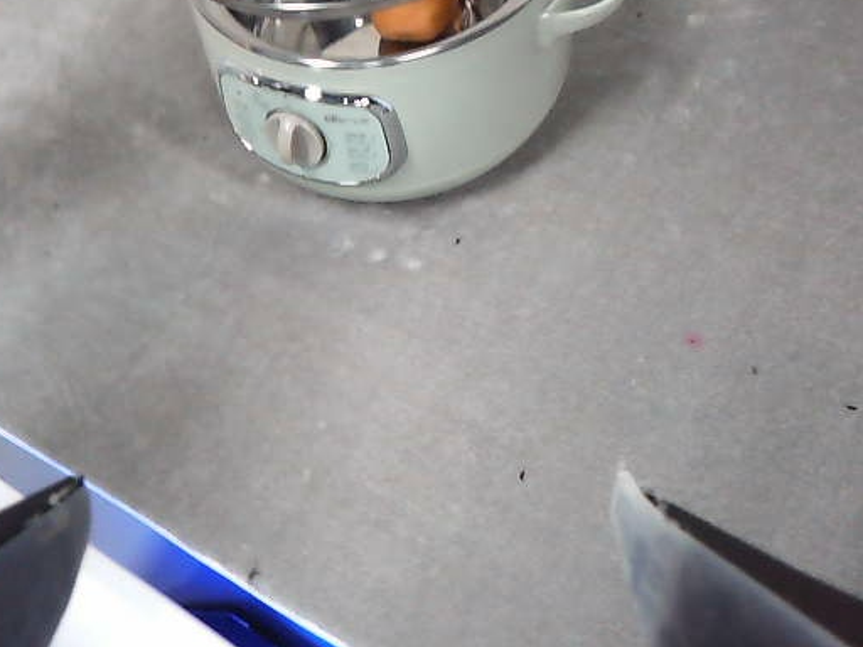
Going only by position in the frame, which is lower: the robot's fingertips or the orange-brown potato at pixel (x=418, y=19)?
The robot's fingertips.

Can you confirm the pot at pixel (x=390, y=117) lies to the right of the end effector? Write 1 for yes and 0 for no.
1

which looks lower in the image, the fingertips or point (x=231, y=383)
The fingertips.

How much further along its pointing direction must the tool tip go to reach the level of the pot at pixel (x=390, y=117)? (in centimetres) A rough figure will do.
Roughly 33 centimetres.

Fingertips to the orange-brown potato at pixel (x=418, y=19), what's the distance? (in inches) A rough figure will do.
approx 17 inches

